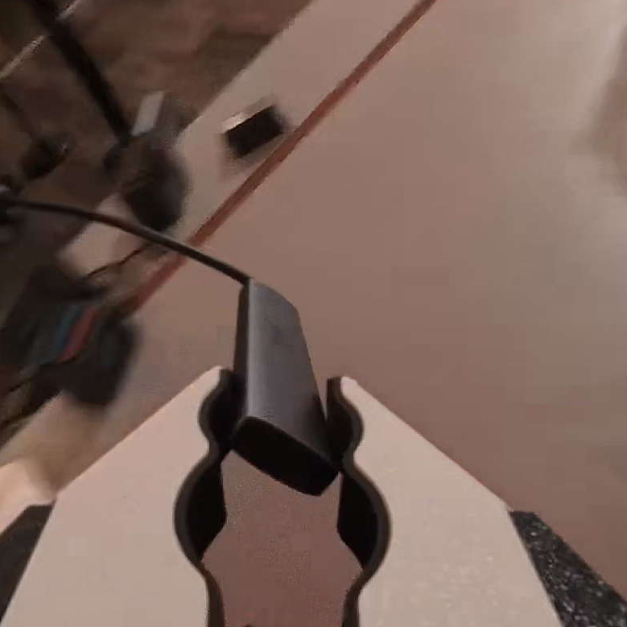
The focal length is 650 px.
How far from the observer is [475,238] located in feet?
1.55

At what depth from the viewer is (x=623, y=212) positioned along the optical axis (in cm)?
43.7

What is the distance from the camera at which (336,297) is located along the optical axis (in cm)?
49.0

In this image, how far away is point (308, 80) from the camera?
0.71 metres

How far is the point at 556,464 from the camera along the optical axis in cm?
33.7
